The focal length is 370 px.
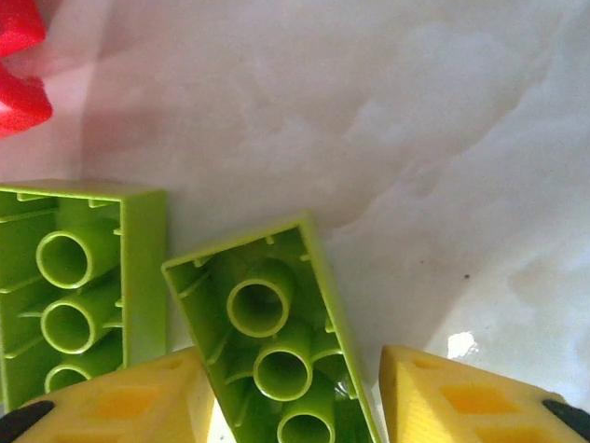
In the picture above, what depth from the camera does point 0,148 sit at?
0.329ft

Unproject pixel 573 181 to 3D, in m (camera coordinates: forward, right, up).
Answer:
(0.087, 0.067, 0.010)

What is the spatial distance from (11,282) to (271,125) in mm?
72

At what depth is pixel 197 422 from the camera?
0.08 metres

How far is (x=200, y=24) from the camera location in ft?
0.29

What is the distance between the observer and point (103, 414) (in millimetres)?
63

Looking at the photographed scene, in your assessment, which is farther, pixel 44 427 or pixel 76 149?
pixel 76 149

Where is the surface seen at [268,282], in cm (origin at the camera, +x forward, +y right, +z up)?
(8.0, -0.6, -1.3)

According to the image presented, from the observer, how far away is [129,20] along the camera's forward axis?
91 millimetres

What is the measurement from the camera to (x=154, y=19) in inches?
3.56

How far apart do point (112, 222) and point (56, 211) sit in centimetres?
1.5

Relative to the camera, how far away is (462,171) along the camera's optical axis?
9.0cm

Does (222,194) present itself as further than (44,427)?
Yes

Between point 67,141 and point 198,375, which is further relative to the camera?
point 67,141

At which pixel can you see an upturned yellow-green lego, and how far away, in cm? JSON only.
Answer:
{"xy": [278, 342], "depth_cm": 8.5}

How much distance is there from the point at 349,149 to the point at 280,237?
0.03m

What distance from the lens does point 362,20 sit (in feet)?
0.28

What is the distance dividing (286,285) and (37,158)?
0.08 meters
